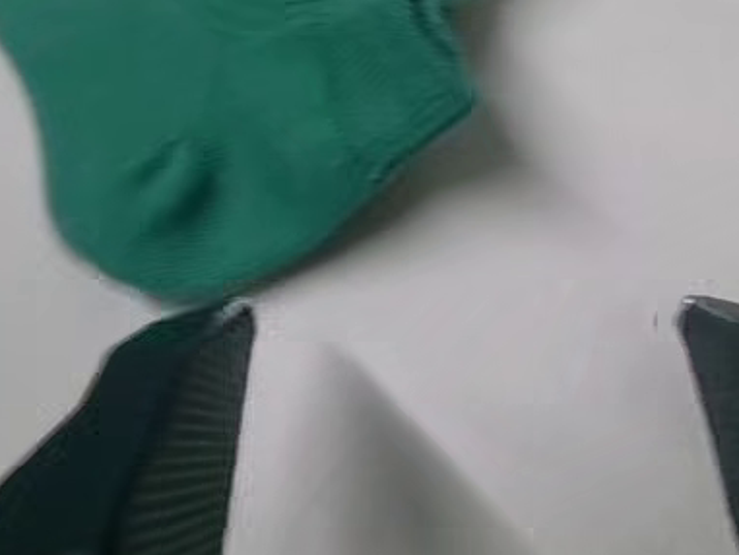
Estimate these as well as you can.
what is distance of point (123, 134) to the camera
Answer: Estimated at 155 mm.
From where the camera stands, is point (732, 383) or point (286, 431) closer?
Answer: Point (732, 383) is the nearer one.
How far into the scene is point (204, 158), counting from the camera?
Answer: It's 142 mm away.
Taking depth into account, what's the distance between point (20, 94) and point (208, 323)?
Answer: Best guess: 114 mm.
Camera-to-point (20, 94) range?
Answer: Close to 183 mm.
